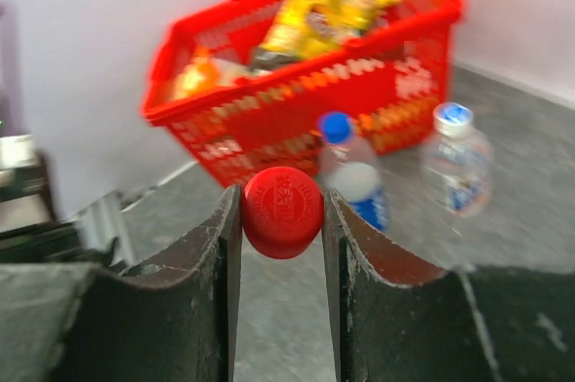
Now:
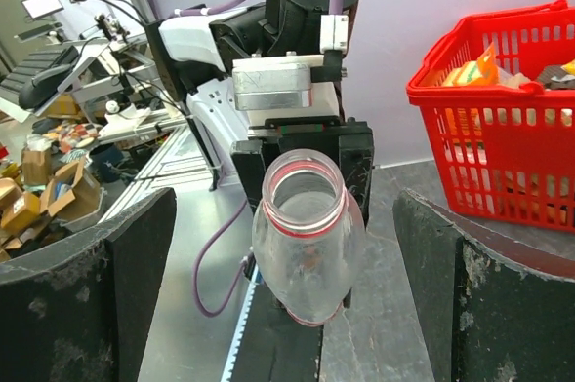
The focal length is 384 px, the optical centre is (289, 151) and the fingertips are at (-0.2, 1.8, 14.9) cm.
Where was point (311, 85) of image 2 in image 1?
[2, 204]
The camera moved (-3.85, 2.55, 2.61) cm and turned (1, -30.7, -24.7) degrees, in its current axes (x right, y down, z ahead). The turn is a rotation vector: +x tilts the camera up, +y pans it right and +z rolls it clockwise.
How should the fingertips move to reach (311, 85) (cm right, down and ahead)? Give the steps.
Same point in image 1: (2, 204)
Lens distortion: small
With the camera's turn undone = (2, 204) rotated by (-1, 30.7, 24.7) degrees = (245, 138)
Shift in x = 245 - 311 = -66 px
Pixels from centre = 245 - 289 = -44 px
Depth = (focal length · move right - pixels from centre · move ahead) / shift = (384 · (-3.85) - (-44) · 2.61) / (-66) = (-1478.4 - (-114.84)) / (-66) = -1363.56 / (-66) = 20.7 cm
Right of the camera = (x - centre x) · depth / focal length = (311 - 289) · 20.7 / 384 = 1.2 cm
Down from the camera = (y - centre y) · depth / focal length = (85 - 151) · 20.7 / 384 = -3.6 cm
From the fingertips = (right, down, depth) - fingertips = (1.2, -3.6, 20.7) - (-0.2, 1.8, 14.9) = (1.4, -5.4, 5.8) cm
Between the fingers? no
